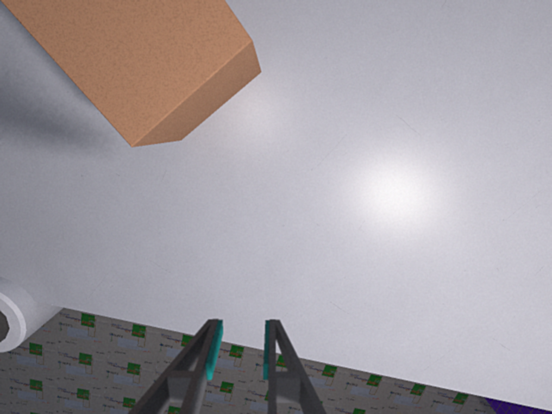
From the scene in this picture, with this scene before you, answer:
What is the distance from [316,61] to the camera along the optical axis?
0.229m

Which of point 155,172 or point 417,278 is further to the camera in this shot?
point 417,278

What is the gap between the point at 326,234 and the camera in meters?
0.275

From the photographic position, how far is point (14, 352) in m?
1.351

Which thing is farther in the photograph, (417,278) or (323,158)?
(417,278)

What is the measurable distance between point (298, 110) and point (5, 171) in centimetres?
29.0

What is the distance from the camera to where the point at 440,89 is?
9.24 inches

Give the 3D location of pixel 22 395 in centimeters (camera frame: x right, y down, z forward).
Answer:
(-137.5, 102.4, 143.6)

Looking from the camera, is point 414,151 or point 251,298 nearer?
point 414,151

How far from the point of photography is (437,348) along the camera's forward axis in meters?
0.317

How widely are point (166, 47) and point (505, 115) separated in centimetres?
28.6

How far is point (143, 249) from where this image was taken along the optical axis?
11.07 inches

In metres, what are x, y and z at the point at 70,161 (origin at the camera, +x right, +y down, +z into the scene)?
(-0.198, -0.044, 0.255)

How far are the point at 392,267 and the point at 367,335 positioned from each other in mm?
92

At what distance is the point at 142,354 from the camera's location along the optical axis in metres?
1.351

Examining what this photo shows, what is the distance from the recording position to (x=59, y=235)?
0.277m

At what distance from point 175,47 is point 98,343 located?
1.648 metres

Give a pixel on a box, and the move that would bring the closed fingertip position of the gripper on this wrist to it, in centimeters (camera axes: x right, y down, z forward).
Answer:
(146,59), offset (-6.1, -12.8, 4.9)
